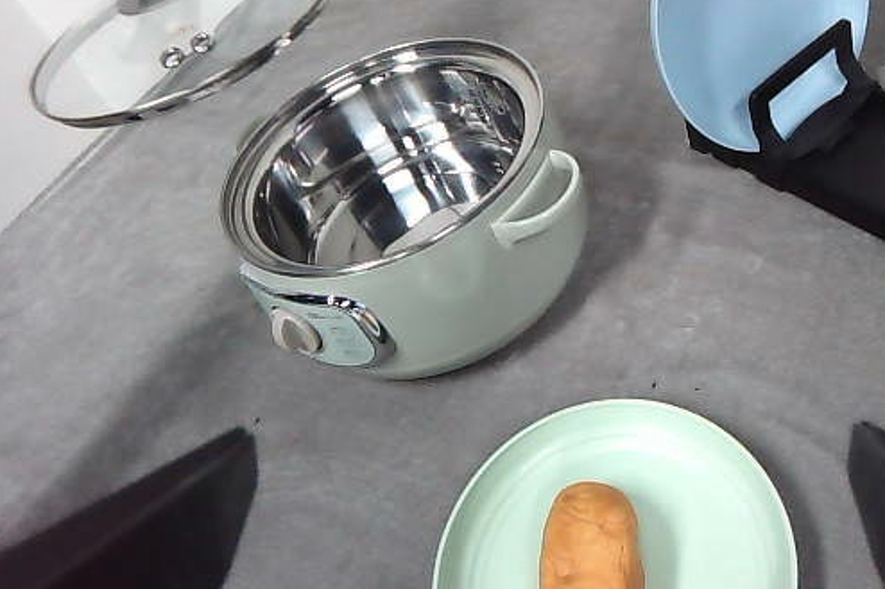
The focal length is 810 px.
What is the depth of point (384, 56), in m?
0.62
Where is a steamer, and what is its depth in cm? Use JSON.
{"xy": [403, 206], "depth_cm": 65.5}
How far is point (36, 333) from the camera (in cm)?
75.1
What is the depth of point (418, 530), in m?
0.51
